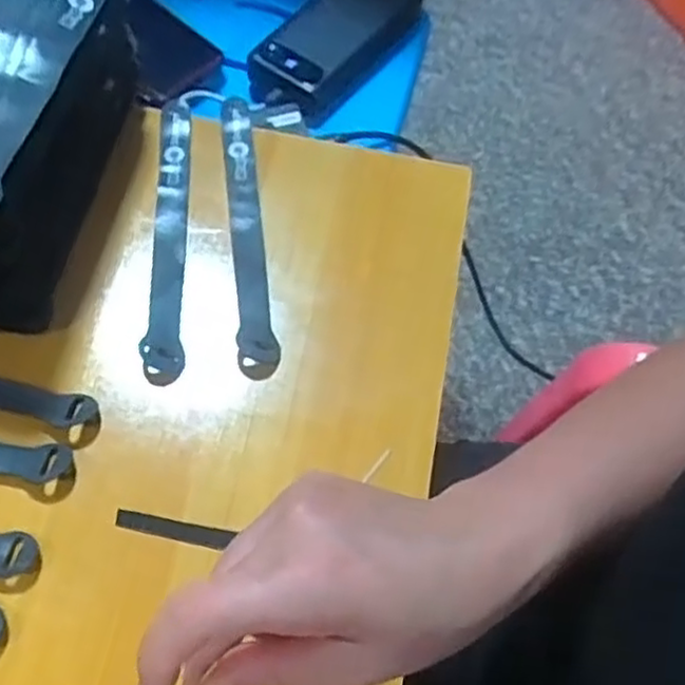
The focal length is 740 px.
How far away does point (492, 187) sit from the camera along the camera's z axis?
132.6 cm

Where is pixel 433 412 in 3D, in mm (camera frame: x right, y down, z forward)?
(53, 43, 444)

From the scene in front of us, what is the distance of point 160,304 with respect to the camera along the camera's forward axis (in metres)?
0.434

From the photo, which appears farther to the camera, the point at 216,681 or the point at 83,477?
the point at 83,477

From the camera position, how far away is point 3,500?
0.367 m

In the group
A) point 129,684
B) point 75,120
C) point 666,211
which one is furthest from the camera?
point 666,211

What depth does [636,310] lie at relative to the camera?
1.240m

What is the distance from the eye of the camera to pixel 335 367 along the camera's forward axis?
0.437m

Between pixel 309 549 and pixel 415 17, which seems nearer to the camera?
pixel 309 549

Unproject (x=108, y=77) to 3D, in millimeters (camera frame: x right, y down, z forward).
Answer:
(-144, -157, 474)

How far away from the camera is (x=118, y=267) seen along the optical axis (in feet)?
1.488

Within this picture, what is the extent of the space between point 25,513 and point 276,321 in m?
0.177

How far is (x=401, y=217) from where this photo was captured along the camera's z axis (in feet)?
1.681

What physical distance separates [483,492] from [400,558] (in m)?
0.072

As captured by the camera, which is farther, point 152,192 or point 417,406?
point 152,192

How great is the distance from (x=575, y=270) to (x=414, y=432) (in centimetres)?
89.6

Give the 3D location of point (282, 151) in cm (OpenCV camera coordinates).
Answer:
(-4.0, -11.7, 49.5)

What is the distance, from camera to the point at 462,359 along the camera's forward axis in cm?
108.2

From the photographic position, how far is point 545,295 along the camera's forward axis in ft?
3.936

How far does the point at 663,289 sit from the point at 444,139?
0.448 metres

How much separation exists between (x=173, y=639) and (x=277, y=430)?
219 millimetres

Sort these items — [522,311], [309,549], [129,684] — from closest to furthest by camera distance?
[309,549] < [129,684] < [522,311]

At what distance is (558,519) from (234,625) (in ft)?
0.456
